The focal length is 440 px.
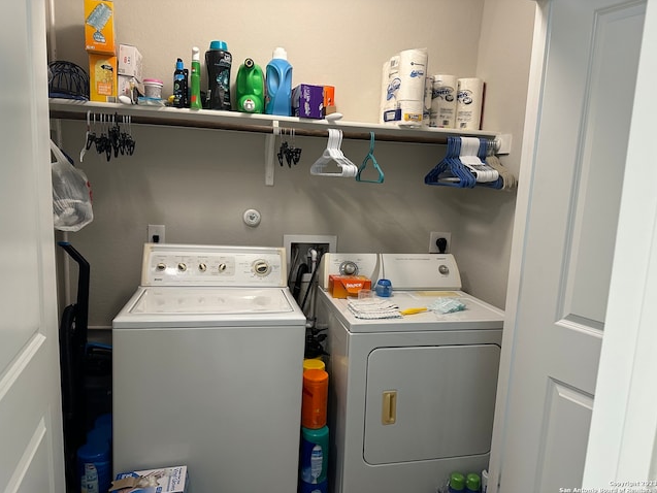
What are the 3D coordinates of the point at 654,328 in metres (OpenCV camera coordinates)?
(0.36, 0.09, 0.48)

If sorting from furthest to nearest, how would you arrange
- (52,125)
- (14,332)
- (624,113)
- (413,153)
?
1. (413,153)
2. (52,125)
3. (624,113)
4. (14,332)

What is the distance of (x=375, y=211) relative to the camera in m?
2.46

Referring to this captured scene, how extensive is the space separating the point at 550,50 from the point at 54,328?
66.2 inches

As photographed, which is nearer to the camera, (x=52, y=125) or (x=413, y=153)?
(x=52, y=125)

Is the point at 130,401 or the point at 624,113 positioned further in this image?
the point at 130,401

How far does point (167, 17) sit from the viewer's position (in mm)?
2073

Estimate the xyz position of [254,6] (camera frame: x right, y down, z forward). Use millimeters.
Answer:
(-363, -1173, 2152)

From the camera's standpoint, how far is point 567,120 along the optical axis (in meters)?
1.33

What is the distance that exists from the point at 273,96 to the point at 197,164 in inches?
21.3

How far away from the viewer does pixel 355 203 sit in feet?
7.98

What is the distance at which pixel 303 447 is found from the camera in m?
1.85

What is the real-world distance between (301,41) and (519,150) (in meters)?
1.20

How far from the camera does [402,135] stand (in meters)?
2.28

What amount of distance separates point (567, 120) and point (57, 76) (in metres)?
2.01

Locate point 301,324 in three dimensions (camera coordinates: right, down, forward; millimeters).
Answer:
(-103, 300, 1693)

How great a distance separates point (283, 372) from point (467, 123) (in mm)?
1514

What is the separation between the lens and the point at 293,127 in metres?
2.03

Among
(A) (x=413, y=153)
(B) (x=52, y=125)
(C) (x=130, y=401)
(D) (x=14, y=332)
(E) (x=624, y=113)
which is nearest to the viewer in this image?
(D) (x=14, y=332)

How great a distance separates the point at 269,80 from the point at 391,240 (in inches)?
42.5

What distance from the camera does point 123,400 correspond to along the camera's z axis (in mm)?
1576

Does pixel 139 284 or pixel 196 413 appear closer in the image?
pixel 196 413

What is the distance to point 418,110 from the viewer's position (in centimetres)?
201
